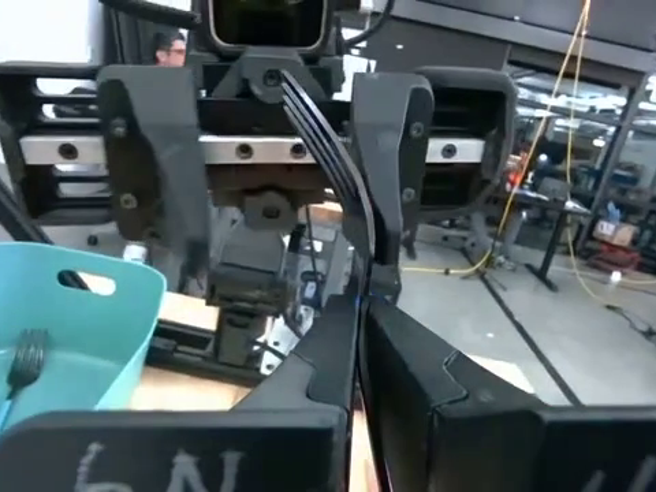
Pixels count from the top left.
- viewer distance to the dark fork seen at x=328, y=144 (inches): 5.0
- closer to camera (pixel x=111, y=390 vs pixel x=585, y=211): pixel x=111, y=390
- measured distance pixel x=392, y=155 to the dark fork seen at x=328, y=144 (inches): 0.8
